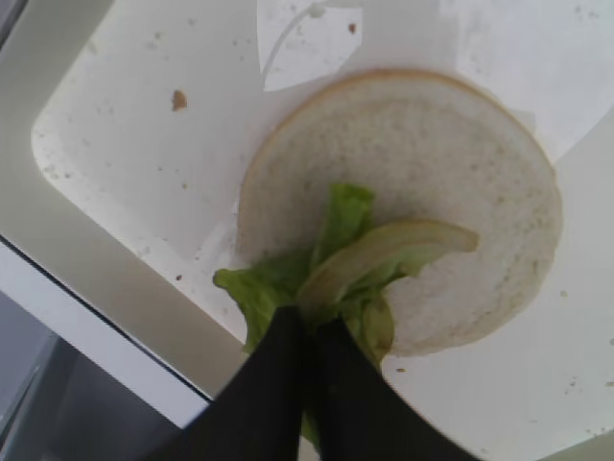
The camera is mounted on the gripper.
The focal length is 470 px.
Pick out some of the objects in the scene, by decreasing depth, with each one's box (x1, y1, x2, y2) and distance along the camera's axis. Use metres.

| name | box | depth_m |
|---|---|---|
| white tray | [0, 0, 614, 461] | 0.159 |
| brown crumb | [172, 89, 187, 111] | 0.152 |
| round white tortilla | [238, 70, 562, 355] | 0.131 |

